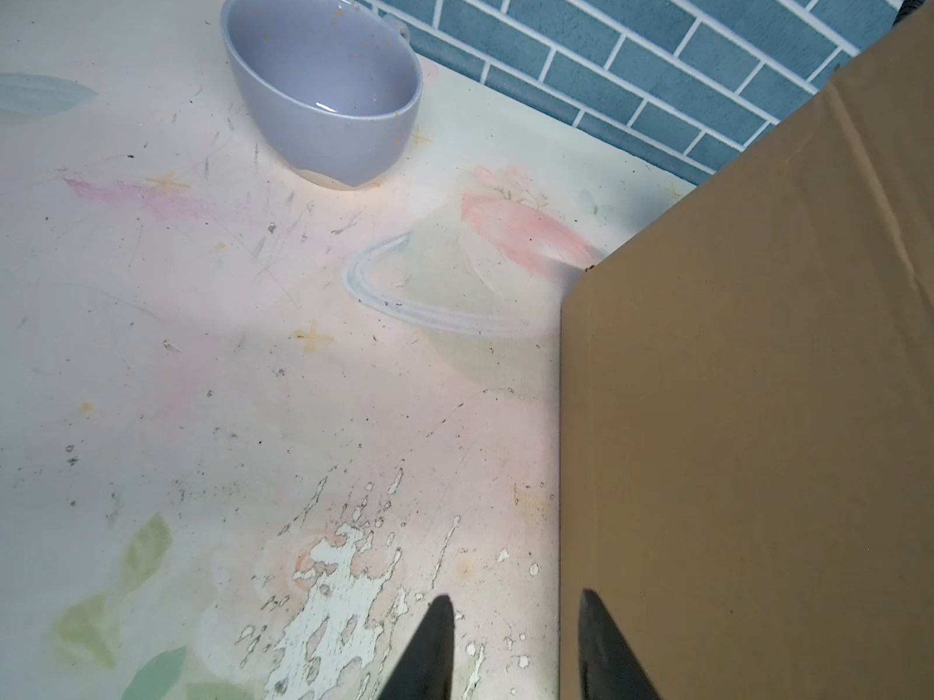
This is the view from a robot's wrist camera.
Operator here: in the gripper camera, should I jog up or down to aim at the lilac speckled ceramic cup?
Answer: up
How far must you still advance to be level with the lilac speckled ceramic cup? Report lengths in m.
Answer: 0.329
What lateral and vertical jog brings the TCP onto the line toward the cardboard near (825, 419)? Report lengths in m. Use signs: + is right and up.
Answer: (0.107, 0.014)
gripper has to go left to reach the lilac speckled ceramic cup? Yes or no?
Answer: Yes
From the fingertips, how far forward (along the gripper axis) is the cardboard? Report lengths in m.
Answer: 0.052
